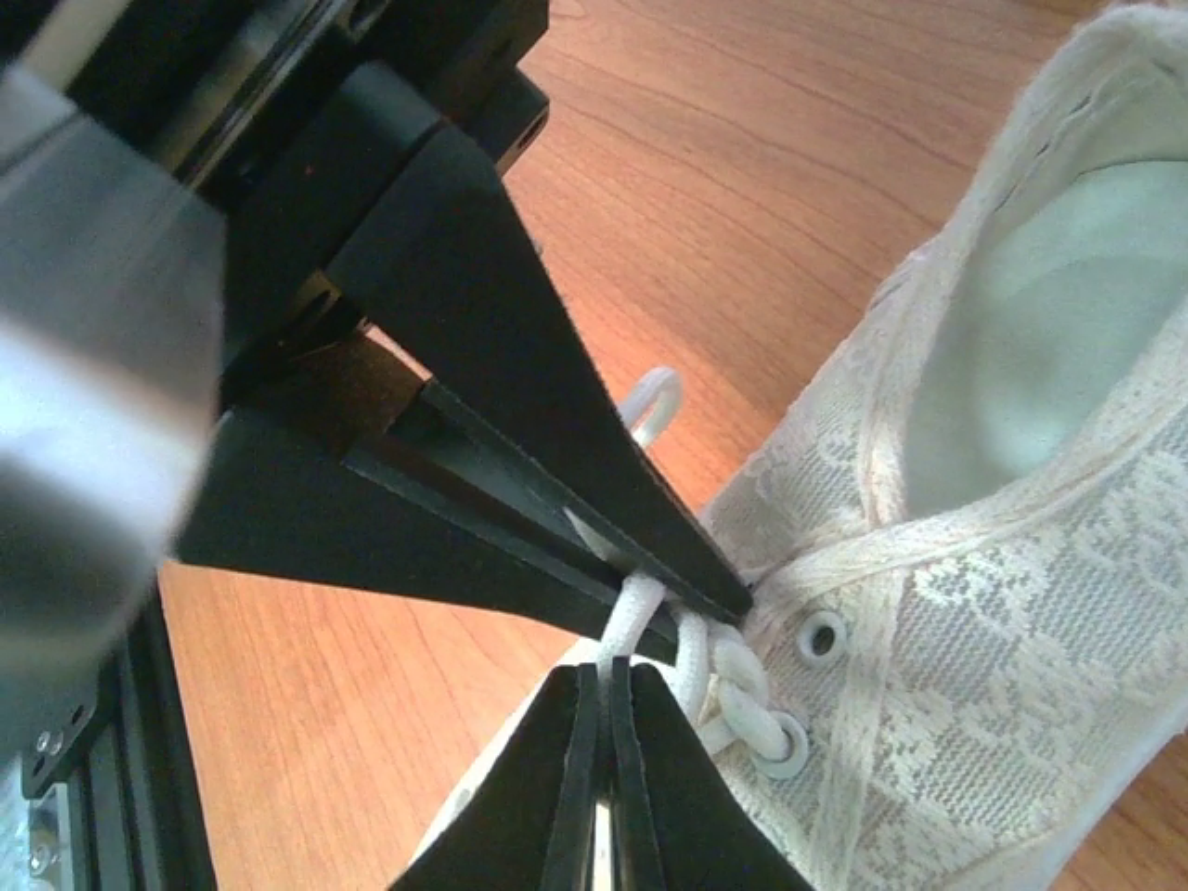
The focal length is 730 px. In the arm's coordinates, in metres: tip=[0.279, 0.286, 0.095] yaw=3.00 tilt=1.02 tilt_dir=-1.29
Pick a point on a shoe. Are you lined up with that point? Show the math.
Shoe: at (951, 676)
Spot straight below the gripper: (603, 701)
Offset right in the image ≈ 0.039 m
Offset up in the image ≈ 0.004 m
Image right, in the arm's axes = (cos(yaw), sin(yaw)) = (cos(3.00), sin(3.00)) = (-0.990, 0.141)
Image up, in the arm's axes = (-sin(yaw), cos(yaw)) = (-0.141, -0.990)
Move = offset right × image right + offset up × image up = 0.039 × (-0.990, 0.141) + 0.004 × (-0.141, -0.990) = (-0.039, 0.002) m
Target = tip + move = (0.279, 0.286) + (-0.039, 0.002) = (0.240, 0.288) m
Length of the move = √((-0.039)² + 0.002²) = 0.039 m
Lined up (within 0.02 m)? 0.039 ≥ 0.02, so no
